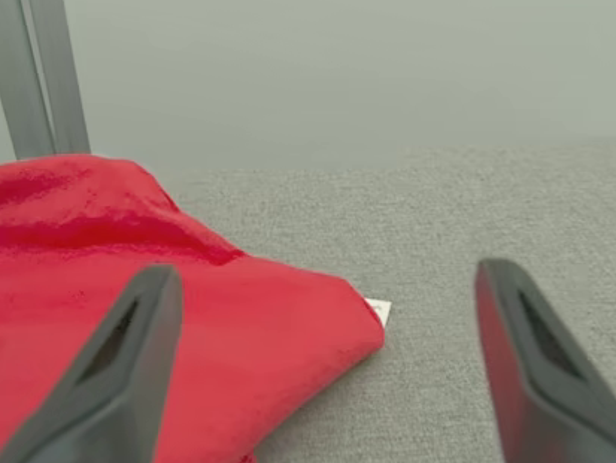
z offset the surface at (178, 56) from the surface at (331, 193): 29.5 cm
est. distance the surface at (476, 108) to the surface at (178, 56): 29.9 cm
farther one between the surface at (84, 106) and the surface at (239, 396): The surface at (84, 106)
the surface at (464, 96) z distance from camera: 73.4 cm
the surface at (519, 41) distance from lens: 71.0 cm
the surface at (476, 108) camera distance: 74.2 cm
